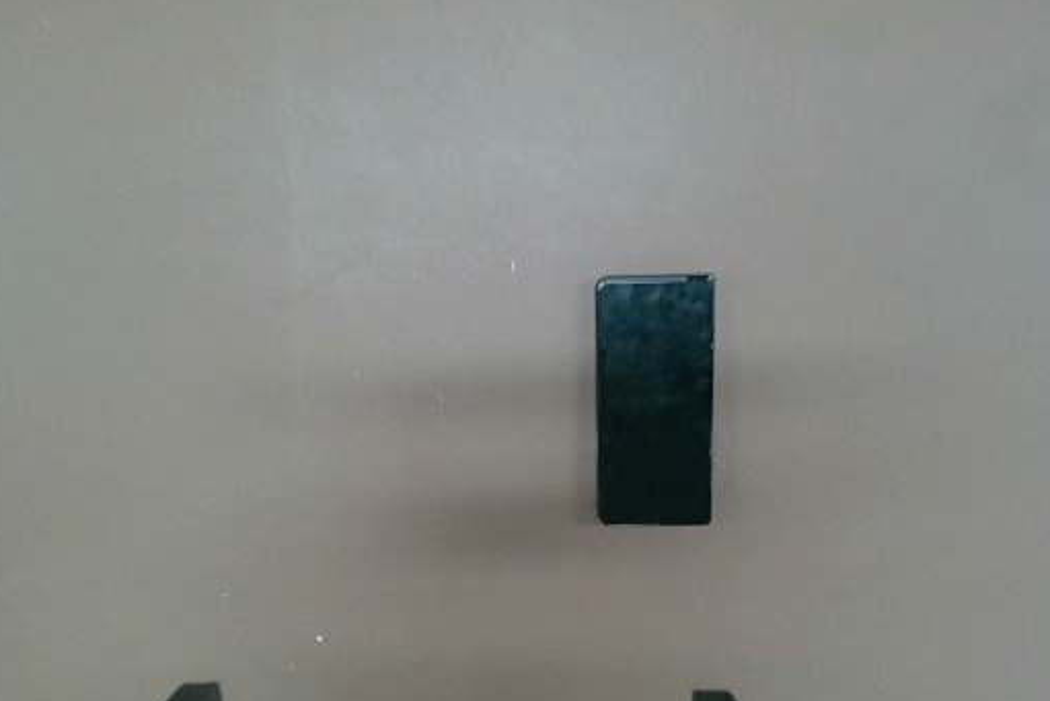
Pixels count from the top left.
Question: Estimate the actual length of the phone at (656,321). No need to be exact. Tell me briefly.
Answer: Lengthwise, the phone at (656,321) comes in at around 6 inches.

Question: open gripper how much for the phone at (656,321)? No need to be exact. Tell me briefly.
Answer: A gripper closing on the phone at (656,321) needs an opening of about 3 inches.

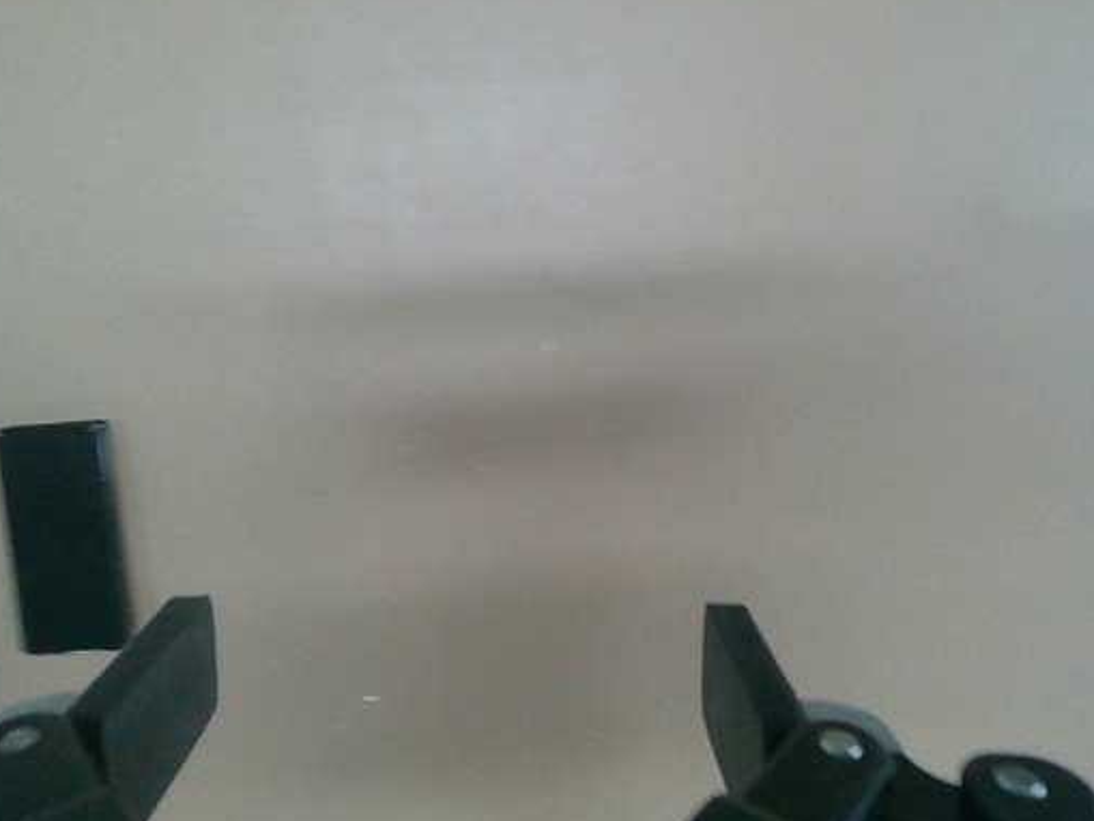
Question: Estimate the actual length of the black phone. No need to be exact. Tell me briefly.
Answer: Lengthwise, the black phone comes in at around 6 inches.

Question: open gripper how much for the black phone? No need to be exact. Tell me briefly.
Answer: A gripper closing on the black phone needs an opening of about 3 inches.

